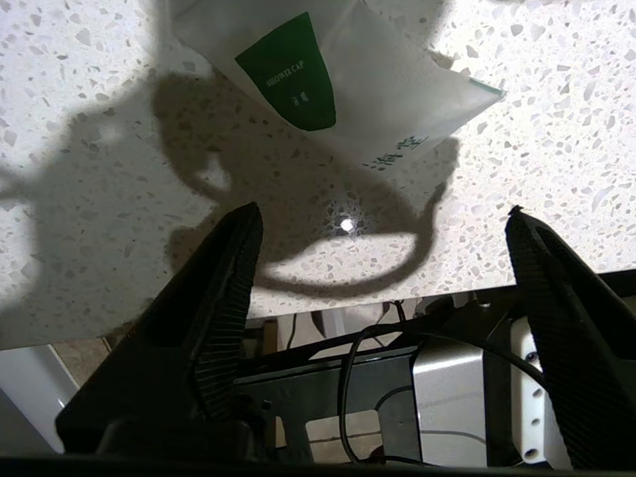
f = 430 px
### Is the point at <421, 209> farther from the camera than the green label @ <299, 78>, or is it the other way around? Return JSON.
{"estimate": "point at <421, 209>"}

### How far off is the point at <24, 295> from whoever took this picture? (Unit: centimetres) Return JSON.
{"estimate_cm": 19.4}

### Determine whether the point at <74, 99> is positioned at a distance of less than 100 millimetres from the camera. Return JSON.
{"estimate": false}

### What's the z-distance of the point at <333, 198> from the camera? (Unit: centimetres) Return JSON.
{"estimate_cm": 17.7}

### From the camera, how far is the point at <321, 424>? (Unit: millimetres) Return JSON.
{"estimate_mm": 328}

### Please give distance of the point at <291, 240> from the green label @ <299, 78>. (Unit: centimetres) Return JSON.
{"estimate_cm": 8.4}

